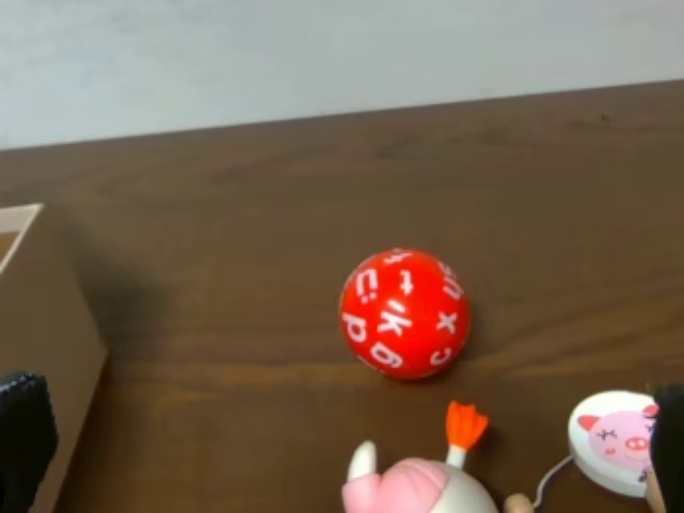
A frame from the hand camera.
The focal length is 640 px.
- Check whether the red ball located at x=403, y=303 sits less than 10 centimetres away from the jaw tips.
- no
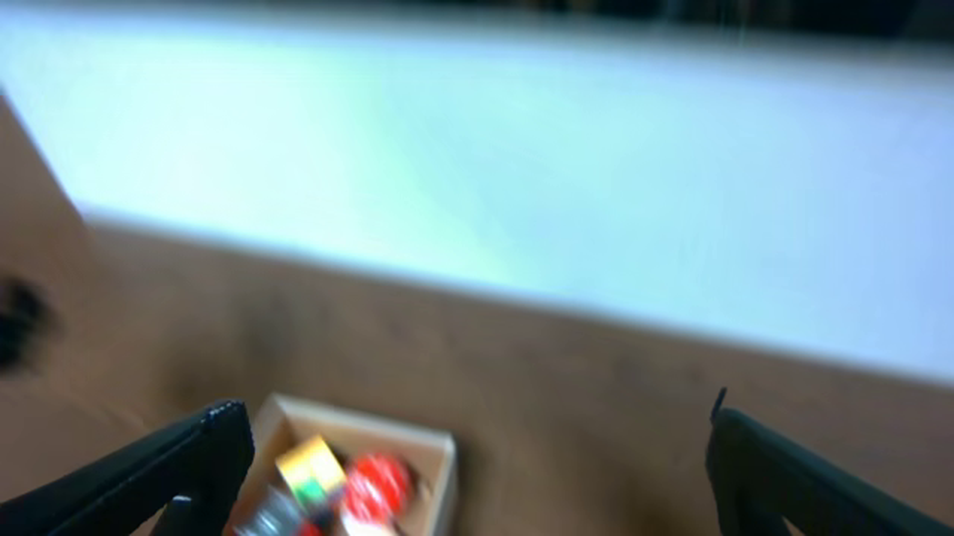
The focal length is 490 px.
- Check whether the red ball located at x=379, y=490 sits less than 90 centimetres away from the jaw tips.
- yes
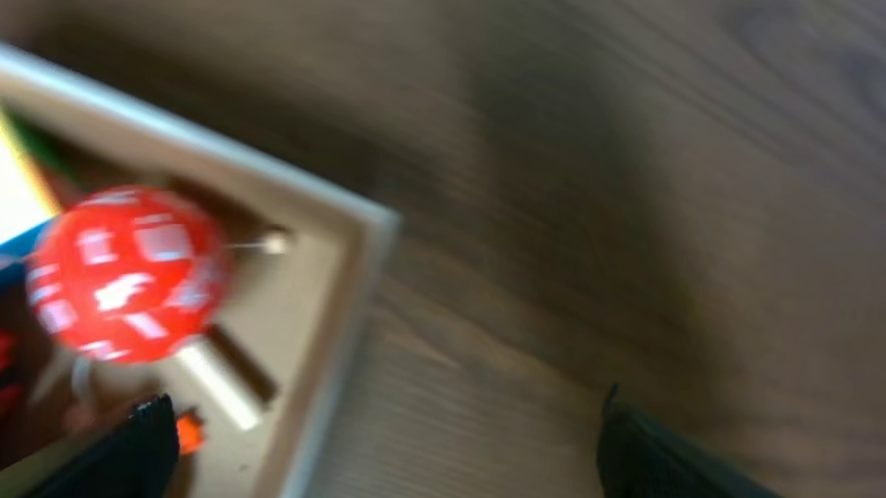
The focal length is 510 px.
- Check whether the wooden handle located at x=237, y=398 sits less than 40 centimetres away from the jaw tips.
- yes
